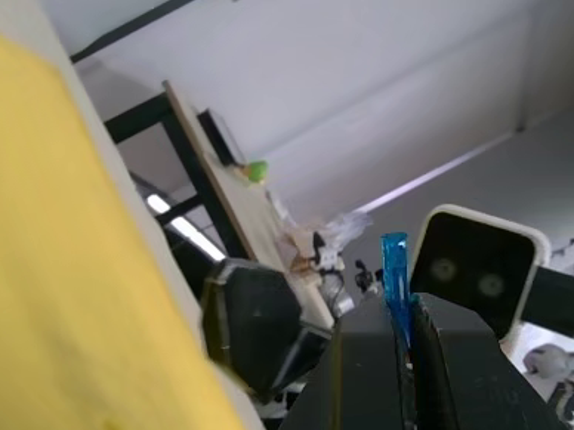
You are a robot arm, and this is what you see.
less depth (the point at <520, 408> vs the point at <67, 359>) - The point at <520, 408>
depth at the point at <219, 204> - 135.3 centimeters
distance camera to the point at <253, 282> - 20.7 centimeters
viewer distance to the point at <447, 235> - 22.3 centimeters
real distance the point at <219, 204> to the point at <520, 408> - 130.3 centimeters
